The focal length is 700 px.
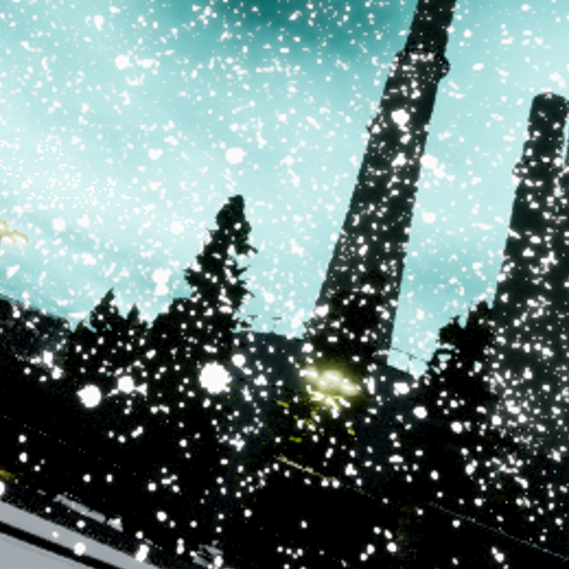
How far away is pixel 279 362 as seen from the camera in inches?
1753

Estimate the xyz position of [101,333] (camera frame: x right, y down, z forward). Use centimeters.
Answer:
(-984, 247, 3700)

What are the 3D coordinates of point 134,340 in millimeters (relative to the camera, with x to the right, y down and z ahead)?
(-11110, 3782, 51006)

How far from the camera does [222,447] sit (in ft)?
134

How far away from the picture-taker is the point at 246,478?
3614cm

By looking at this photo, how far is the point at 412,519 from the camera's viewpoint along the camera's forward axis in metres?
28.3

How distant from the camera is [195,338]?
1690 inches

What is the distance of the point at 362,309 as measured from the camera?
3769cm

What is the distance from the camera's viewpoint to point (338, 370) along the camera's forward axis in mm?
37558

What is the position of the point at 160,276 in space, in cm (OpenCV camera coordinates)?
(-111, -9, 614)

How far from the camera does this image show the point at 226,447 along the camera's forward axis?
1595 inches

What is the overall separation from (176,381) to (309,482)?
12.8 meters

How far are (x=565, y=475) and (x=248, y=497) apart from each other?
22.9m

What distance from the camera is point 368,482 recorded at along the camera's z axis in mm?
41709
